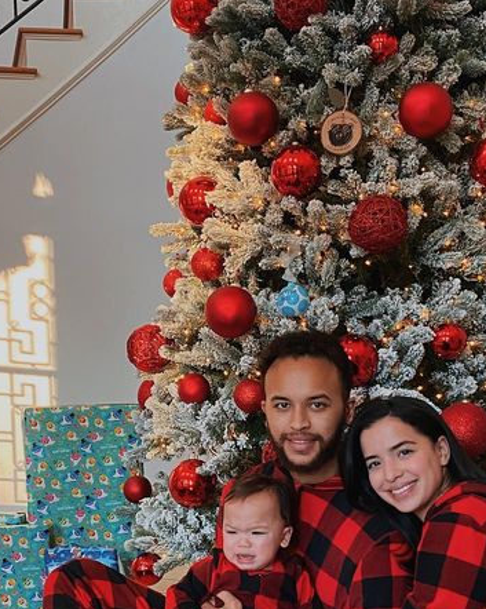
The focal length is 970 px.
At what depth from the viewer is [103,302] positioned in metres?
4.42

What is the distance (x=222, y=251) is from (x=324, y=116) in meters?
0.45

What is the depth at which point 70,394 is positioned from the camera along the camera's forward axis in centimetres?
440

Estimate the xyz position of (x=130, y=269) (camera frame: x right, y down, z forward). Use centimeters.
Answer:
(-51, -15, 442)

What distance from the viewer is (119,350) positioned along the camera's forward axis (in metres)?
4.41

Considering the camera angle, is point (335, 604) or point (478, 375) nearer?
point (335, 604)

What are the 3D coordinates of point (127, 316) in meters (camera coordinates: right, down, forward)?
(-0.52, 0.06, 4.41)

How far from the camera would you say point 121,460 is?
3.38 metres

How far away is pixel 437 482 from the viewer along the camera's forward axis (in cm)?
171

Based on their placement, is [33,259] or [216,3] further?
[33,259]

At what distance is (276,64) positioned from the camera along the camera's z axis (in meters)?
2.64

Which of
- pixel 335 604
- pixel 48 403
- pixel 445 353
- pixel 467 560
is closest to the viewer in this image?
pixel 467 560

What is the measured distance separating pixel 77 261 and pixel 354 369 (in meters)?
2.36

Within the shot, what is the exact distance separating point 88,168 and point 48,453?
1.54 metres

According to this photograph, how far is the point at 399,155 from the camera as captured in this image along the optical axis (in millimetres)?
2541

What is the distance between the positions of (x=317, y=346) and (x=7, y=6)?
4.50 metres

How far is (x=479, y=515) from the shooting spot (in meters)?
1.56

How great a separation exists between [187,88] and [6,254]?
1.73m

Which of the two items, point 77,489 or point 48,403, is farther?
point 48,403

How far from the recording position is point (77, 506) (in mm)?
3397

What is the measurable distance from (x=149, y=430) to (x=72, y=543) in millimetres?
659

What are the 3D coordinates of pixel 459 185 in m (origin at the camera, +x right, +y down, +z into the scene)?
(0.55, -0.30, 2.51)

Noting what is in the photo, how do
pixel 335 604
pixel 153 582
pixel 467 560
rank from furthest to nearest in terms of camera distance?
pixel 153 582
pixel 335 604
pixel 467 560
